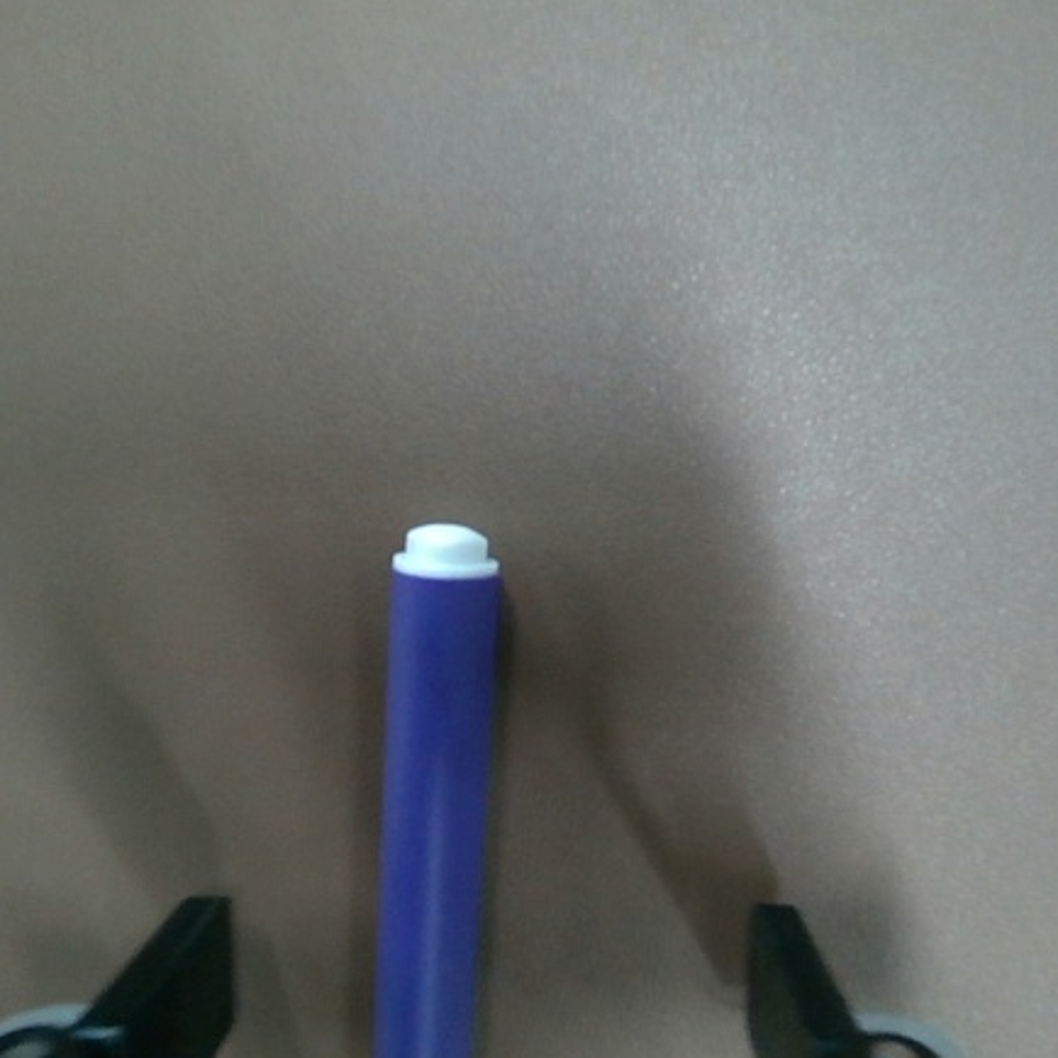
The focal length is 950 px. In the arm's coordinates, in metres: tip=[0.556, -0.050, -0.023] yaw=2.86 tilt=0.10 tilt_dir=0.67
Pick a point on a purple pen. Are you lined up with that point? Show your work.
Purple pen: pixel (442, 574)
Spot straight below the gripper: (491, 930)
Error right in the picture ≈ -0.002 m
Error up in the picture ≈ 0.066 m
Picture right, in the arm's axes = (cos(yaw), sin(yaw)) = (cos(2.86), sin(2.86)) = (-0.961, 0.278)
Picture up, in the arm's axes = (-sin(yaw), cos(yaw)) = (-0.278, -0.961)
Move = error right × picture right + error up × picture up = -0.002 × (-0.961, 0.278) + 0.066 × (-0.278, -0.961) = (-0.016, -0.064) m
Goal = tip + move = (0.556, -0.050) + (-0.016, -0.064) = (0.540, -0.114) m
Length of the move = √((-0.016)² + (-0.064)²) = 0.066 m
Lined up (within 0.02 m)? 0.066 ≥ 0.02, so no
